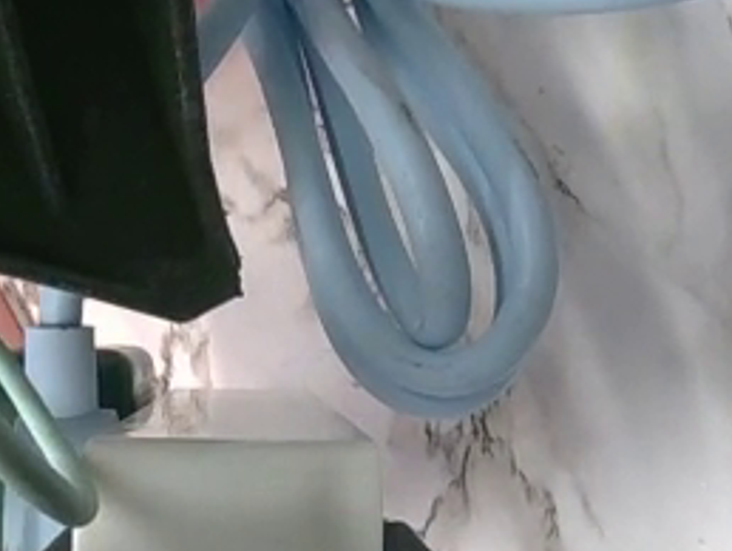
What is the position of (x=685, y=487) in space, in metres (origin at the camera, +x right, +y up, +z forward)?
(0.067, -0.044, 0.233)

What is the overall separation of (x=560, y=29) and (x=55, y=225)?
12.5cm

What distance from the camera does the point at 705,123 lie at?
0.223 meters

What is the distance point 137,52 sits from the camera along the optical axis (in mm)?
153

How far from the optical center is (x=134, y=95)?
0.157 metres

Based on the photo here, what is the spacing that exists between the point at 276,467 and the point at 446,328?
92 millimetres

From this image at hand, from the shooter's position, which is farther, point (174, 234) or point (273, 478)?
point (174, 234)

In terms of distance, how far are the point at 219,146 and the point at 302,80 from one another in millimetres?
94

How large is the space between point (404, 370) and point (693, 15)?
0.303 feet

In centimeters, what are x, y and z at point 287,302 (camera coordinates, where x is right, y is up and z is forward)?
(-2.1, -0.8, 29.9)

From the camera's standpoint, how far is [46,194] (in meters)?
0.155

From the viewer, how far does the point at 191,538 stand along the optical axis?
107 millimetres

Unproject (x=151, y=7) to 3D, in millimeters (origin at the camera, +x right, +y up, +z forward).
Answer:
(-28, 34, 147)

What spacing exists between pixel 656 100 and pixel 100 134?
119 mm

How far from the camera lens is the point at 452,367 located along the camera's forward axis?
184 millimetres

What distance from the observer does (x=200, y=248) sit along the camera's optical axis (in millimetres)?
178

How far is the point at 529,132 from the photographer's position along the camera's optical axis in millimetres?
247

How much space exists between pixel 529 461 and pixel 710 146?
8.0cm

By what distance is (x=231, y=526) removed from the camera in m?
0.107
